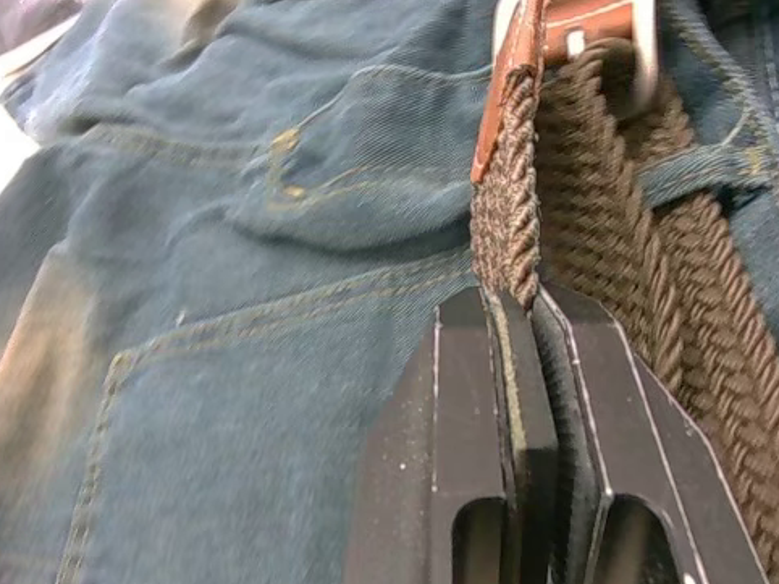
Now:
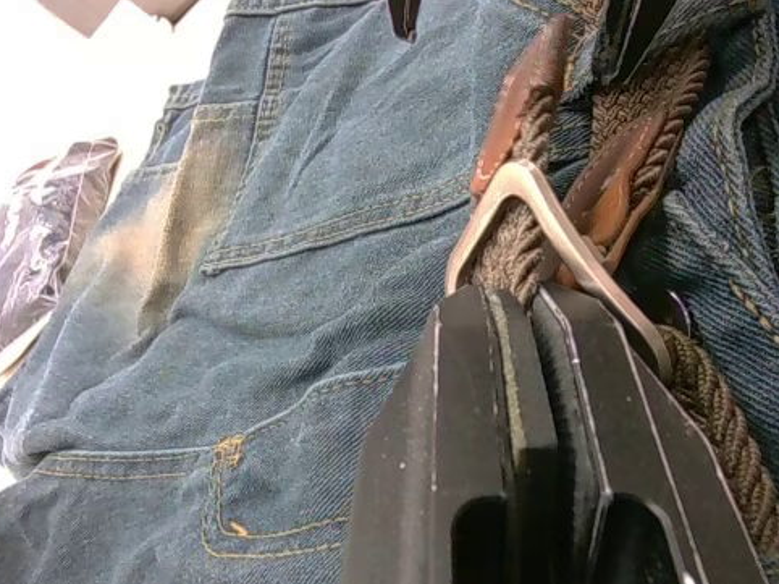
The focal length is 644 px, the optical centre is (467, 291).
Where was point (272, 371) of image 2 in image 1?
[333, 81]
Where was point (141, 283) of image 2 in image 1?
out of view
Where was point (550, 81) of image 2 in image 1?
moved
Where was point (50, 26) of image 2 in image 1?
out of view
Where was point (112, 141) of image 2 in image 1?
out of view
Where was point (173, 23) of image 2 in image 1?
out of view
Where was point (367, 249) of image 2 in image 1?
out of view
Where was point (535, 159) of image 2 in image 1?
on the gripper
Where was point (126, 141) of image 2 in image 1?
out of view
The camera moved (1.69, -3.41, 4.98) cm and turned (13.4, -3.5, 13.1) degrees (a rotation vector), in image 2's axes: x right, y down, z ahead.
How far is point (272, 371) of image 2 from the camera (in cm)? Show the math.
In image 1: (333, 81)
Lens distortion: small
Corrected for the turn = (333, 81) rotated by (-13.4, 3.5, -13.1) degrees = (353, 268)
Shift in y = 268 - 371 = -103 px
Pixels from centre = 268 - 291 = -23 px
Depth = (focal length * move down - pixels from centre * move ahead) / shift = (644 * (-3.41) - (-23) * 4.98) / (-103) = (-2196.04 - (-114.54)) / (-103) = -2081.5 / (-103) = 20.2 cm
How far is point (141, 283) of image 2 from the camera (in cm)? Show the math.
In image 1: out of view, so can't triangulate
Depth ≈ 33.9 cm
